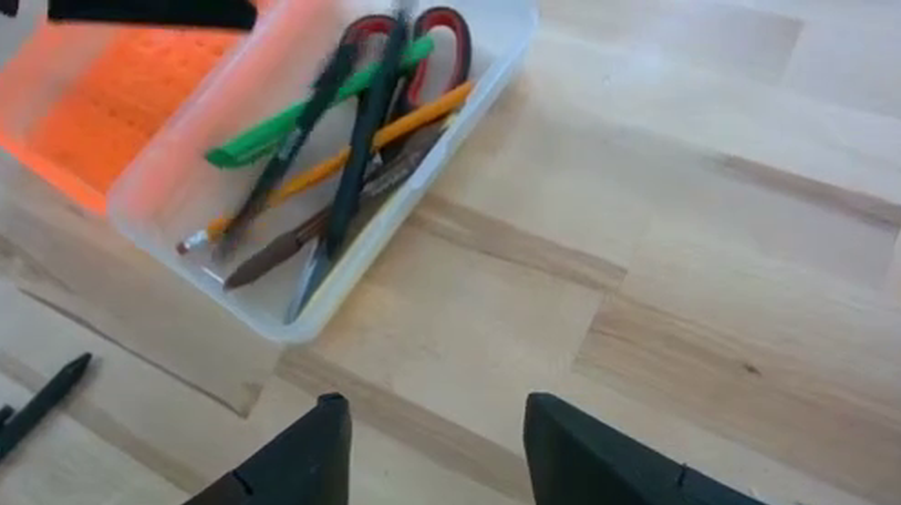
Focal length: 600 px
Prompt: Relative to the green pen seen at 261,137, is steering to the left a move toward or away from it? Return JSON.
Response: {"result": "toward"}

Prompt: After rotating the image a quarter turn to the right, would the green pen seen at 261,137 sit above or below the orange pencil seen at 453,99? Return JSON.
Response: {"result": "above"}

